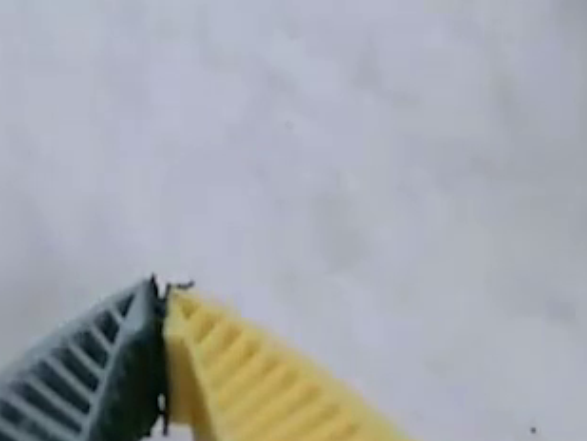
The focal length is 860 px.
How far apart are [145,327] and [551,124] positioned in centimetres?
11.1

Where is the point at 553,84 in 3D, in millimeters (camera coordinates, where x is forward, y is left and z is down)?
(193, -57, -30)

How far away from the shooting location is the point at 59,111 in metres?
0.19

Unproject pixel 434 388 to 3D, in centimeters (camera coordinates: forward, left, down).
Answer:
(17.1, -2.6, 3.2)

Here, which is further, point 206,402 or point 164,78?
point 164,78

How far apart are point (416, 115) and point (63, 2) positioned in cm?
8.7

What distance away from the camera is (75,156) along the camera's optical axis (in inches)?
7.26

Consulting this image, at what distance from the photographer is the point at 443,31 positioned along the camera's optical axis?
0.20m

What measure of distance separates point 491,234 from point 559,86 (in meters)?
0.04

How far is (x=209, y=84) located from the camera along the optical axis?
0.19 m

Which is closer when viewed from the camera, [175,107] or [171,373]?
[171,373]

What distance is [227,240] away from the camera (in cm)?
17.9

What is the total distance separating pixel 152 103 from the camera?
0.621ft

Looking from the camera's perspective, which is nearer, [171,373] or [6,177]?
[171,373]

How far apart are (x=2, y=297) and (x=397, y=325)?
0.261 ft

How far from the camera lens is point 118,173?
183mm

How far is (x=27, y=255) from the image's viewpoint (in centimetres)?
17.6

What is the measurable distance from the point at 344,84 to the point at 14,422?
0.12m

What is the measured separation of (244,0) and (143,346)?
0.359ft

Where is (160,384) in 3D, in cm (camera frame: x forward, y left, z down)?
(11.8, 1.8, 2.2)

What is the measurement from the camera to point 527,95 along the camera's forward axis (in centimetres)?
19.2
